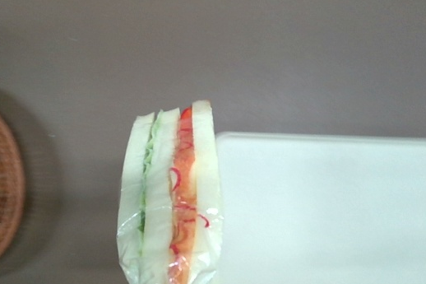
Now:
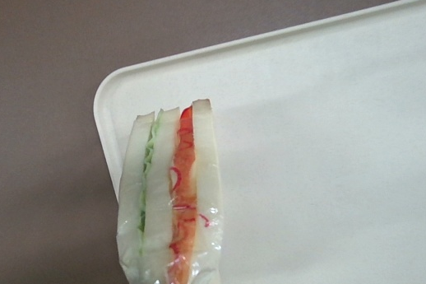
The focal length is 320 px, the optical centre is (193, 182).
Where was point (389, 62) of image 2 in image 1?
[364, 162]
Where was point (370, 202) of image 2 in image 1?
[340, 235]
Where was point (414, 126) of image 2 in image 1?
[371, 198]
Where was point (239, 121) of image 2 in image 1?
[281, 173]
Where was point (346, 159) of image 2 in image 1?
[332, 207]
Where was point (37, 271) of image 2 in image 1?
hidden
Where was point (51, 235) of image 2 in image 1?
hidden
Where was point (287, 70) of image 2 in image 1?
[312, 152]
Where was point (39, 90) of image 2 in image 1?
hidden
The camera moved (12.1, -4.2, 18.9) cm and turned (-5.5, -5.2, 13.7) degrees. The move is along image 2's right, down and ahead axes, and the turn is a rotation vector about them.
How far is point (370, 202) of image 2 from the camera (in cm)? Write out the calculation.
Match in image 1: (340, 235)
Lens distortion: small
Without the rotation = (340, 235) rotated by (5.5, 5.2, -13.7) degrees = (381, 165)
Shift in y = 165 - 202 = -37 px
Pixels from centre = 165 - 182 = -17 px
Depth = (focal length · move down - pixels from centre · move ahead) / shift = (320 · (-4.2) - (-17) · 18.9) / (-37) = (-1344 - (-321.3)) / (-37) = -1022.7 / (-37) = 27.6 cm
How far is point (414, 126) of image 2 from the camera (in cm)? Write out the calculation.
Match in image 1: (371, 198)
Lens distortion: small
Without the rotation = (371, 198) rotated by (5.5, 5.2, -13.7) degrees = (407, 119)
Shift in x = 407 - 414 = -7 px, too small to triangulate
Depth by eye ≈ 26.2 cm
